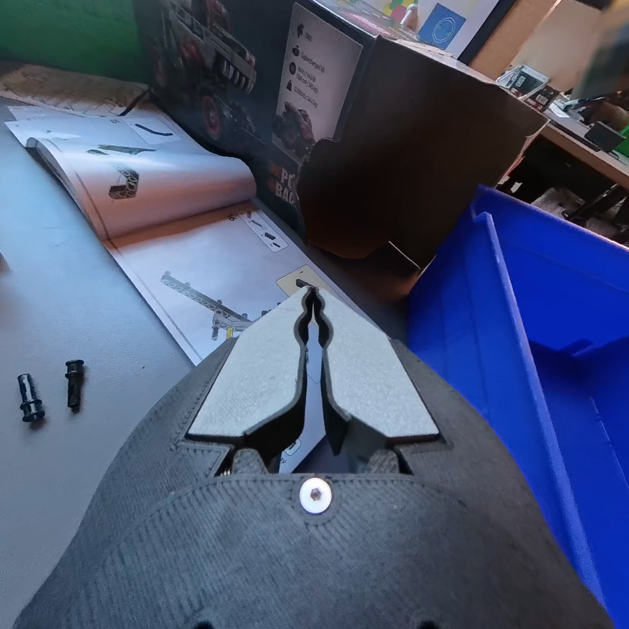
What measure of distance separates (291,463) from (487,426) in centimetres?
11.1

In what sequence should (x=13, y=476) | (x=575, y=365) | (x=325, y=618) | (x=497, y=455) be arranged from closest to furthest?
(x=325, y=618) < (x=497, y=455) < (x=13, y=476) < (x=575, y=365)

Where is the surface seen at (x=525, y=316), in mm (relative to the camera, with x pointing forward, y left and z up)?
(243, -194, -2)

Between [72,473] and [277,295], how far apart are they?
0.147m

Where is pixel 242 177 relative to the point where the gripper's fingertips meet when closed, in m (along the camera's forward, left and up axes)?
(0.075, 0.061, 0.104)

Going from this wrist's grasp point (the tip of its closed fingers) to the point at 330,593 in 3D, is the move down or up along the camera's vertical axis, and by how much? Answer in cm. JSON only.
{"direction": "down", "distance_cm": 5.5}

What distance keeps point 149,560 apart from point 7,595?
0.408 ft

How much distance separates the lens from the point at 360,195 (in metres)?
0.218

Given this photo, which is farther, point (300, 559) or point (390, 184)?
point (390, 184)

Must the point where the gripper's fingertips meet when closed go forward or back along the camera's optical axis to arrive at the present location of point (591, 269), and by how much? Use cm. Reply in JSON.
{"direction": "forward", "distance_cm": 4.5}

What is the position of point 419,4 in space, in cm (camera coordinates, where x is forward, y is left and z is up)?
(23.3, -9.2, 27.4)

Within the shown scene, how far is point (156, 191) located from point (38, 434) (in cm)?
16.0

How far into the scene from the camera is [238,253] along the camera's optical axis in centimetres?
21.5

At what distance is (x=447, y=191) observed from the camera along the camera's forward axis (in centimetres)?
20.3

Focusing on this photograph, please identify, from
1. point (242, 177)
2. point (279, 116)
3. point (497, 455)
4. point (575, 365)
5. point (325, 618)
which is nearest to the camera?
point (325, 618)

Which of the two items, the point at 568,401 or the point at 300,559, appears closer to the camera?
the point at 300,559

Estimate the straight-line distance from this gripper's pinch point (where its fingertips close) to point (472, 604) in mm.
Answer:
130

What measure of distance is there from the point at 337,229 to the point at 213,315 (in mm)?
136

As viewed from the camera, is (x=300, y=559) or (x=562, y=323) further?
(x=562, y=323)

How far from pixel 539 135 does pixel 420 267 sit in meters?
1.443

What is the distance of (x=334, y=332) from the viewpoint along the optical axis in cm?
9.9

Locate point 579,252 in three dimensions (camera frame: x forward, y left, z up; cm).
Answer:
(19.0, -19.1, 4.5)

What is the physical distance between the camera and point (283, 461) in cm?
14.5

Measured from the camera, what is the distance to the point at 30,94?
0.251 meters

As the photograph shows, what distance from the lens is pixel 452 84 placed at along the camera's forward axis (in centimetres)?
14.7

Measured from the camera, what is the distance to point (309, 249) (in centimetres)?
24.3

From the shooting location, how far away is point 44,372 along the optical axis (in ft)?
0.455
